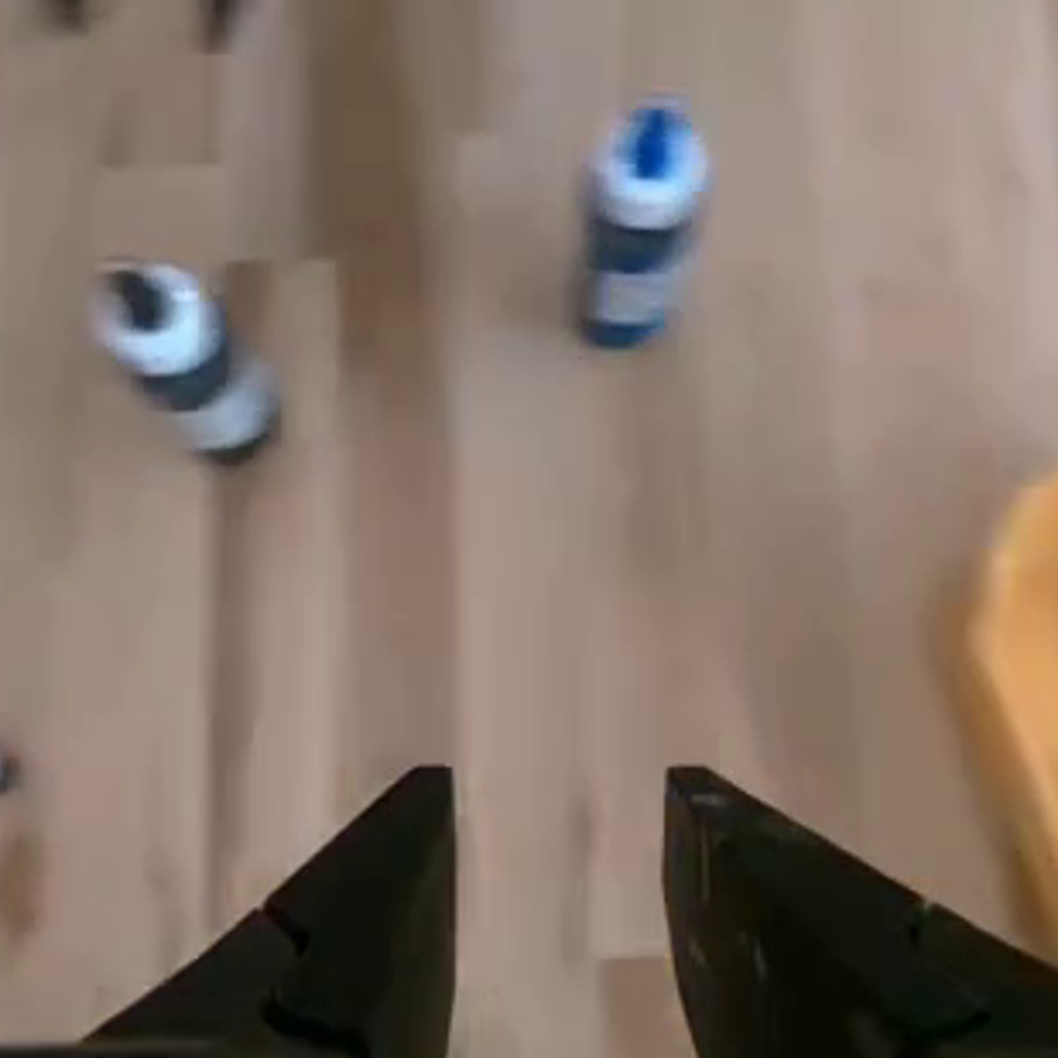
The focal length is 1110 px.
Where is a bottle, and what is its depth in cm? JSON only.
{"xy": [645, 169], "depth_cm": 30.2}
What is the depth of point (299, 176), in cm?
41.2
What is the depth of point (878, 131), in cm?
40.7
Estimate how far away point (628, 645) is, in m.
0.380
